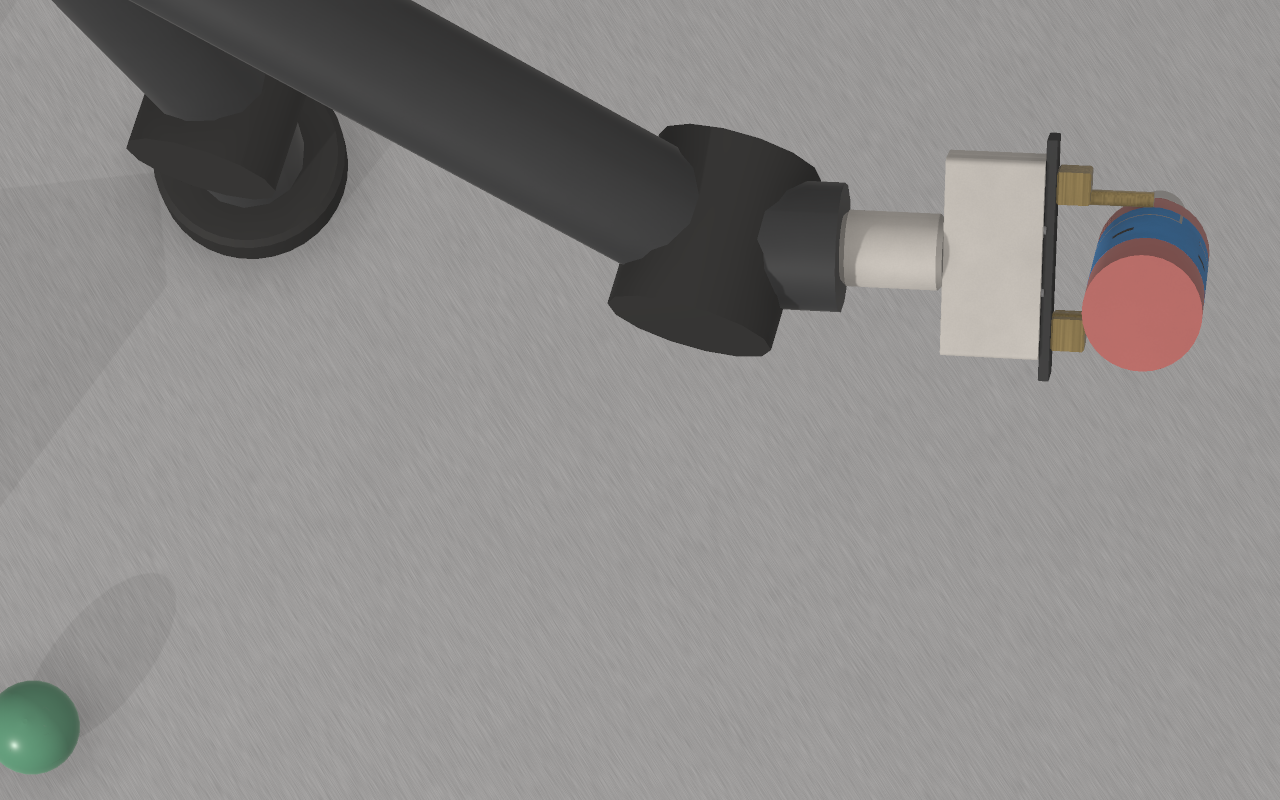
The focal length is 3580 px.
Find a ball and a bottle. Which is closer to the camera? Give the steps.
Ball: at (36, 727), depth ≈ 213.6 cm
Bottle: at (1147, 285), depth ≈ 178.7 cm
Comparison: 178.7 < 213.6
Answer: bottle
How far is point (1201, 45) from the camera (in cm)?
229.2
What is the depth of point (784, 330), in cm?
225.0
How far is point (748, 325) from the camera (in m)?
1.897
